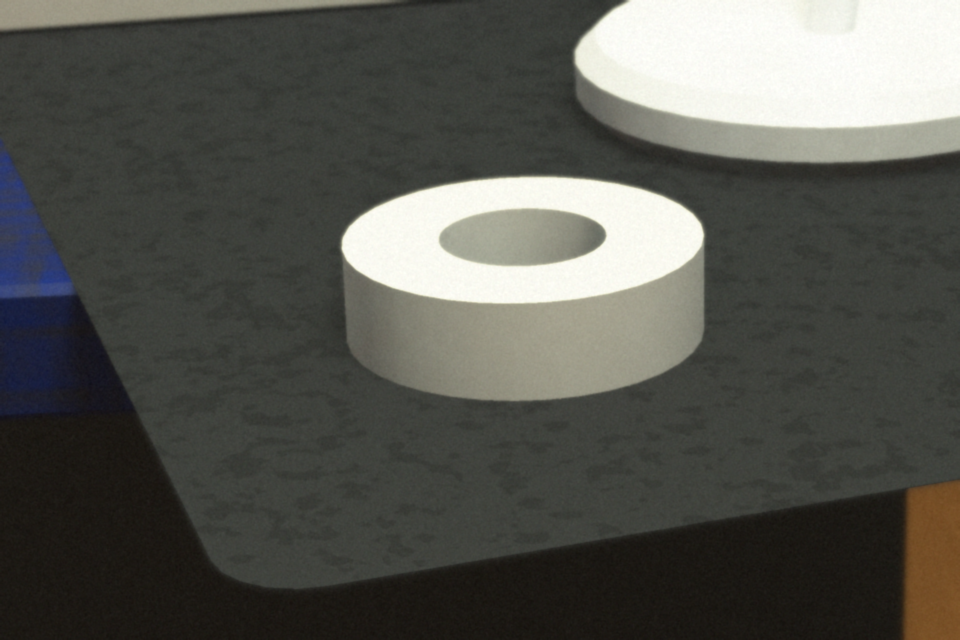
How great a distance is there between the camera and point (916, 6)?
0.682 metres

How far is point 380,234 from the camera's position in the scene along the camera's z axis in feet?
1.789

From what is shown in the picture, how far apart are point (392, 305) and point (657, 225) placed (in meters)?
0.057

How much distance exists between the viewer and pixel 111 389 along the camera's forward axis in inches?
23.17

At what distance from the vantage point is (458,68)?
710 mm

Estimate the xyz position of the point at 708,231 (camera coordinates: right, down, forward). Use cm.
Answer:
(4.8, -1.8, 59.5)

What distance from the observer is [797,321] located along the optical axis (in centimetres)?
54.8

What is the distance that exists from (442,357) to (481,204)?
0.051 m

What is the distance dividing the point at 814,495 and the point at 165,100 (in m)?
0.267

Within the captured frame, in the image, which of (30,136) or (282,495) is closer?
(282,495)

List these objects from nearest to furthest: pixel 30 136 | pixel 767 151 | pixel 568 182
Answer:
pixel 568 182
pixel 767 151
pixel 30 136

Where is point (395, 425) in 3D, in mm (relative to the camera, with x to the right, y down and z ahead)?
(-15, 19, 509)

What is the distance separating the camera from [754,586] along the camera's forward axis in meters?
1.532

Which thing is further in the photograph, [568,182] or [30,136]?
[30,136]

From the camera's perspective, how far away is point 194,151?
0.656 metres

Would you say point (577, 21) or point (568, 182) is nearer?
point (568, 182)

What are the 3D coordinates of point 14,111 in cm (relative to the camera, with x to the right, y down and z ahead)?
(-11.2, -5.0, 68.9)

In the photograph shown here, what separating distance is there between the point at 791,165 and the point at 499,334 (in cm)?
13.2

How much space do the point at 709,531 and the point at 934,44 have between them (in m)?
0.884

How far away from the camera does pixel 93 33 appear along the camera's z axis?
750mm

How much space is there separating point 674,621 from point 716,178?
934mm

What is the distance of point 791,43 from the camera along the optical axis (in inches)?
25.88

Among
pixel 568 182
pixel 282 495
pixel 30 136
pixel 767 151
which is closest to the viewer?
pixel 282 495
